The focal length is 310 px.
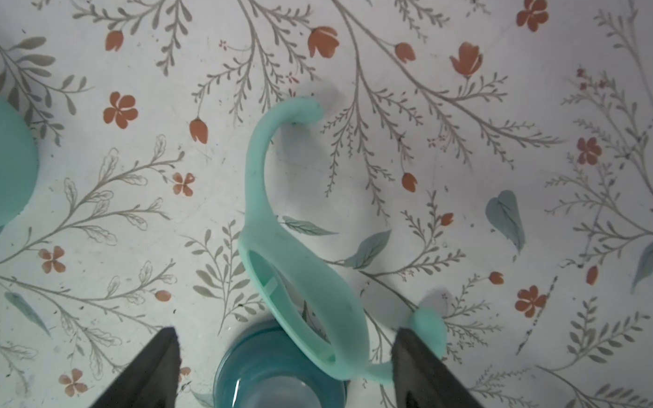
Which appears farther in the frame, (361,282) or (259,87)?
(361,282)

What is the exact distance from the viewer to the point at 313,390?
15.5 cm

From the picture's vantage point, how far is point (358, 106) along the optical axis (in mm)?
160

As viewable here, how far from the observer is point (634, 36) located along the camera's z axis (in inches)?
7.02

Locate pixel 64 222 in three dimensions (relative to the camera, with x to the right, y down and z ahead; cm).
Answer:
(-13.3, 0.9, 14.4)

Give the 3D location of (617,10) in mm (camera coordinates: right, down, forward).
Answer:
(149, -95, 174)

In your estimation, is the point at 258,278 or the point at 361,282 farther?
the point at 361,282

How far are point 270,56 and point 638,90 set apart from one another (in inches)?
7.69

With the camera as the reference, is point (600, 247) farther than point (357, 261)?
Yes

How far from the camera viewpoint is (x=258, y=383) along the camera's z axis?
151 millimetres

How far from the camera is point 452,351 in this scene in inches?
7.54

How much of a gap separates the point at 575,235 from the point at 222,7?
218mm

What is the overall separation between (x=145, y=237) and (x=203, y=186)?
39 mm

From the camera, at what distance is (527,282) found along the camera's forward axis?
7.55 inches

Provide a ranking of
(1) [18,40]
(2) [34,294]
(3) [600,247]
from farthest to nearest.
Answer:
(3) [600,247], (2) [34,294], (1) [18,40]

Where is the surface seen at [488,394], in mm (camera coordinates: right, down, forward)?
(89, 98, 200)

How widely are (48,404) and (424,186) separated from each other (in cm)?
22.6

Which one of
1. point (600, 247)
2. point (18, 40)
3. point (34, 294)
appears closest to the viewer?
point (18, 40)

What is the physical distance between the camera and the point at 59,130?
0.14 metres

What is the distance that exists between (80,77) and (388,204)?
16.6cm

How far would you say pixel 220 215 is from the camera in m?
0.16

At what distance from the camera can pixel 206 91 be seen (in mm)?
145

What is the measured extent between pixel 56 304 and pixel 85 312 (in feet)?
0.05
